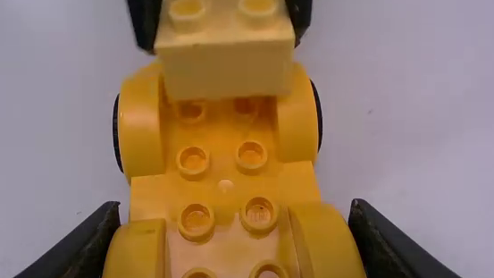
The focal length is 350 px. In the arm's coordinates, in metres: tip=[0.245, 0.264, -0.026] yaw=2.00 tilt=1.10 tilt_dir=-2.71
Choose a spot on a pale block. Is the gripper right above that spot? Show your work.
Pale block: pixel (228, 58)
Spot straight below the gripper: (238, 222)
Error right in the image: about -0.003 m
Error up in the image: about 0.028 m
Image right, in the arm's axes = (cos(yaw), sin(yaw)) = (cos(2.00), sin(2.00)) = (-0.416, 0.909)
Image up, in the arm's axes = (-sin(yaw), cos(yaw)) = (-0.909, -0.416)
Move = error right * image right + error up * image up = -0.003 * (-0.416, 0.909) + 0.028 * (-0.909, -0.416) = (-0.024, -0.014) m
New position = tip + move = (0.245, 0.264) + (-0.024, -0.014) = (0.221, 0.250) m
Distance to move = sqrt((-0.024)^2 + (-0.014)^2) = 0.028 m
Lined up (within 0.02 m)? 0.028 >= 0.02, so no
